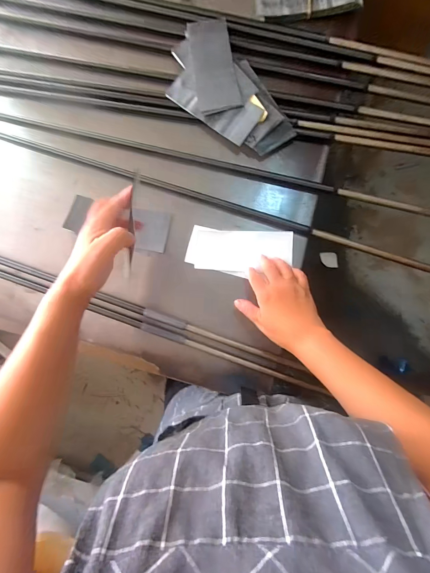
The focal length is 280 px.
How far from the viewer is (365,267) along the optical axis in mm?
1191

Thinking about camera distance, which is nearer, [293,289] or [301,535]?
[301,535]

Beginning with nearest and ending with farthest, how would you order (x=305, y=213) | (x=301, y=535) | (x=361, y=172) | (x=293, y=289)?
(x=301, y=535) → (x=293, y=289) → (x=305, y=213) → (x=361, y=172)

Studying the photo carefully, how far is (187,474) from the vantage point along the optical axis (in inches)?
8.38

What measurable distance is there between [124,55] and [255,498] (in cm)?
66.1

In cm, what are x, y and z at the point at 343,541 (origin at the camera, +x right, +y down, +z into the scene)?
(7.4, 14.7, 16.2)

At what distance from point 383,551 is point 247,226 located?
0.407m

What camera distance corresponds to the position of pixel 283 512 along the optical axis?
17.7 cm

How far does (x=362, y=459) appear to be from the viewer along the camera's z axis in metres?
0.204

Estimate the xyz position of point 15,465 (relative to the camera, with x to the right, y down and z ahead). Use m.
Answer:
(-0.180, 0.161, 0.253)

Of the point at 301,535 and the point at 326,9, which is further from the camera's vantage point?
the point at 326,9

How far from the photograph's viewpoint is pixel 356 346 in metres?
1.192

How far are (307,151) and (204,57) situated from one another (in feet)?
0.767

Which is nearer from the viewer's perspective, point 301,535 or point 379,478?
point 301,535

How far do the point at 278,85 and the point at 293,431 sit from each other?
0.525 metres

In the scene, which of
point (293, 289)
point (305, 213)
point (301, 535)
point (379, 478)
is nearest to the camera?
point (301, 535)

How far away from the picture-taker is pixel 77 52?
1.675ft

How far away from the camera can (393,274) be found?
4.004ft

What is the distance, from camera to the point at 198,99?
1.556 feet

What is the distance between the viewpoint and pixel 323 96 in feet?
1.557

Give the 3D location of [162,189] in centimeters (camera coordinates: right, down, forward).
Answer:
(-8.7, -16.3, 47.2)

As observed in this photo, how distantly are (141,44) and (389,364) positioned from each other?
4.290 ft

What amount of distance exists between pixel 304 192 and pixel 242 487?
1.382 ft
